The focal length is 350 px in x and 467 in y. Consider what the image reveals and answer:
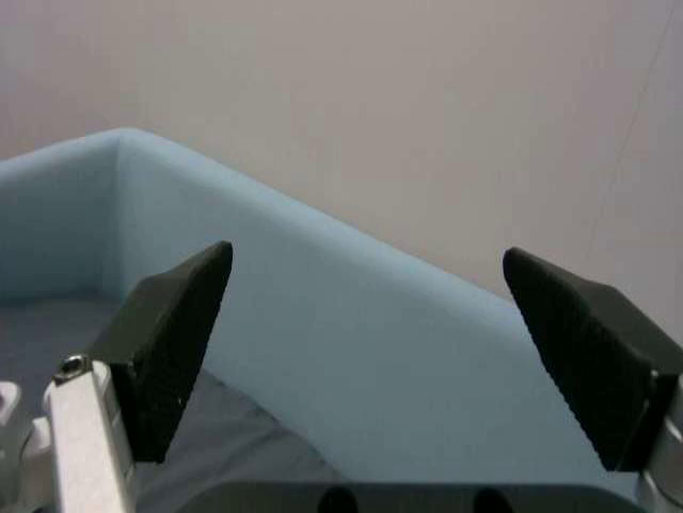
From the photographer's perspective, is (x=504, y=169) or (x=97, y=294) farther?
(x=97, y=294)

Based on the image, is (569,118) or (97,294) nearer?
(569,118)

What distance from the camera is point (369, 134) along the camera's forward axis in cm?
45.3

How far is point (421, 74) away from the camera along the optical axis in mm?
426

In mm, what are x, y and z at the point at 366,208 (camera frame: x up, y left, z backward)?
(49, -37, -457)

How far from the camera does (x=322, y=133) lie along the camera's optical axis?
478 millimetres

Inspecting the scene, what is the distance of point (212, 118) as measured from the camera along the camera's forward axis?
55.2 centimetres

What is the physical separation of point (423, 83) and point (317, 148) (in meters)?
0.153

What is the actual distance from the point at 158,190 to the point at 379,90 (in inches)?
12.17

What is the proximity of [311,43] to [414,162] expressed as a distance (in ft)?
0.649

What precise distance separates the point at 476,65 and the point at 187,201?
1.229ft

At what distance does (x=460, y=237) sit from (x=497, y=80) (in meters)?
0.140

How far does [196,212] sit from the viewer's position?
433mm

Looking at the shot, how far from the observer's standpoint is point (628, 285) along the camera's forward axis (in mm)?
394

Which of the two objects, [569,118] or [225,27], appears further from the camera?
[225,27]

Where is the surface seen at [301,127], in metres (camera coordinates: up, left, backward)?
(0.139, 0.053, -0.491)

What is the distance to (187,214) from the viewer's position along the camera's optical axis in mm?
440

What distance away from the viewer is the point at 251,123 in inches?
20.61

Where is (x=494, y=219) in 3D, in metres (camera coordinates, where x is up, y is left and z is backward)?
(0.033, -0.182, -0.400)

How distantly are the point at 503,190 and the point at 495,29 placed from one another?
0.139 m

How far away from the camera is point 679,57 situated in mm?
332
